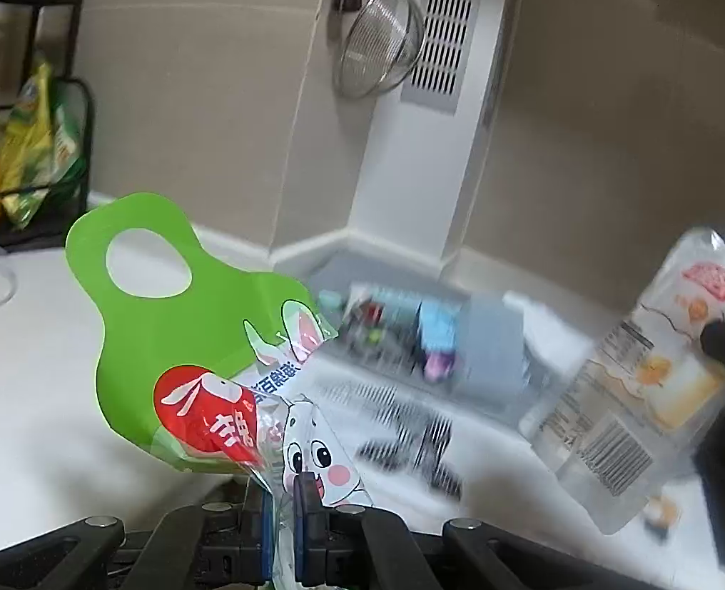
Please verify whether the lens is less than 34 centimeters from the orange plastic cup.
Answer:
No orange plastic cup in view
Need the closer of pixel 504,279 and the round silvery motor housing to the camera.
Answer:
Not visible
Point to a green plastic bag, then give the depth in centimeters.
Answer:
180,335, 15 centimeters
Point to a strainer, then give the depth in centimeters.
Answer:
379,47, 56 centimeters
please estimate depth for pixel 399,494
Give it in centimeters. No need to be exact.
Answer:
32
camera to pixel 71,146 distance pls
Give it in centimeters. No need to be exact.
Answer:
58
